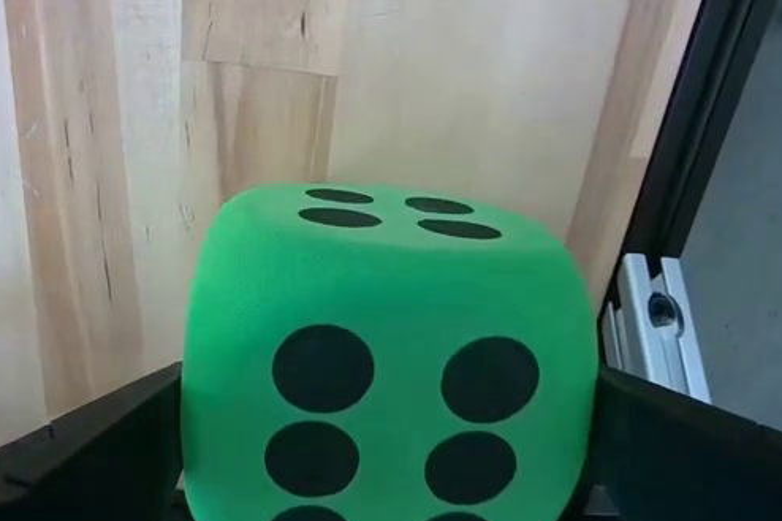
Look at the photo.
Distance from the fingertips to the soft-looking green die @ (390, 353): 2.9 centimetres.
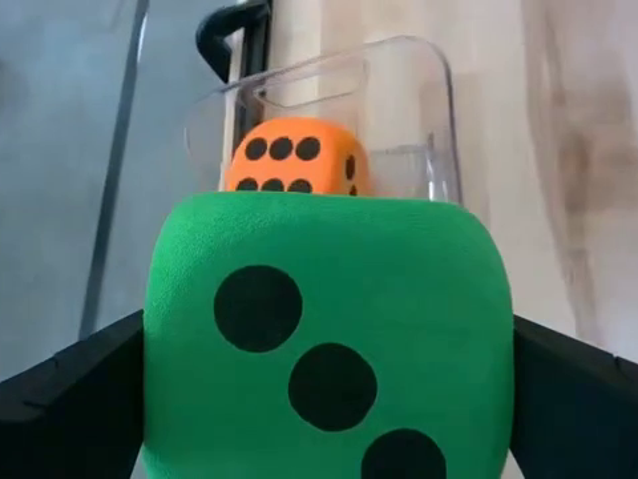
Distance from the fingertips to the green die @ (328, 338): 2.8 centimetres.
